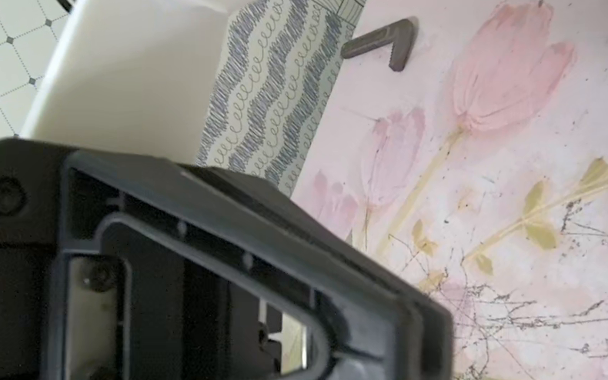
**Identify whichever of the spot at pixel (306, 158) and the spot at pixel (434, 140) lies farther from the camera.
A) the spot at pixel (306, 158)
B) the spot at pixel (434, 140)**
A

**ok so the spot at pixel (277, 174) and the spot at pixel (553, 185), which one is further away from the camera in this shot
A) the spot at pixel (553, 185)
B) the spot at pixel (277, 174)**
B

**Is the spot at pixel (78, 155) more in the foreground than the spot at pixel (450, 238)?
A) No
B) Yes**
B

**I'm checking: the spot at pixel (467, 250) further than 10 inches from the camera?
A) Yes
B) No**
A

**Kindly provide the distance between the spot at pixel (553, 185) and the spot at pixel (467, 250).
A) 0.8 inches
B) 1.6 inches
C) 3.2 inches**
C

